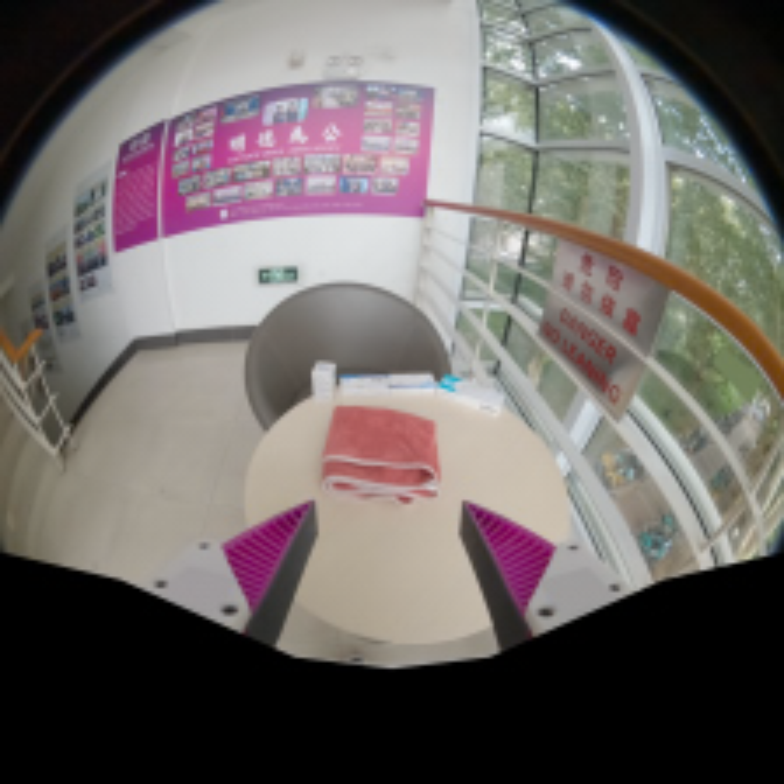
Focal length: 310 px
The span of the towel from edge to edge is 179 mm.
